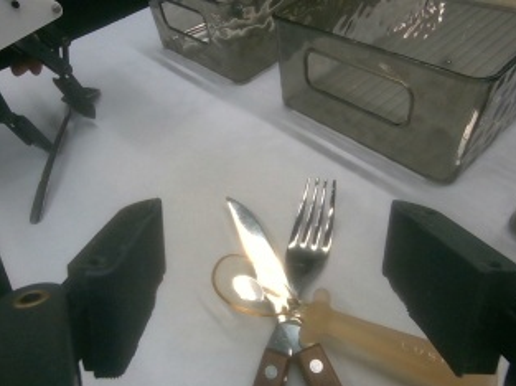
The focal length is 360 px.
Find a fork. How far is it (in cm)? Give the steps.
Location: (310, 231)
Opposite edges: (291, 231), (330, 241)
Size in pixels = √((330 - 291)² + (241 - 231)²) = 40 px
Real size ≈ 2.3 cm
Distance from the camera = focal length × real size / size in pixels = 360 × 2.3 / 40 = 20.7 cm
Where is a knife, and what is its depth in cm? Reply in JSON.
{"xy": [284, 350], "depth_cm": 17.0}
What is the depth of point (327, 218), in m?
0.224
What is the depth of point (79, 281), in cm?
6.5
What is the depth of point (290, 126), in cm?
29.0
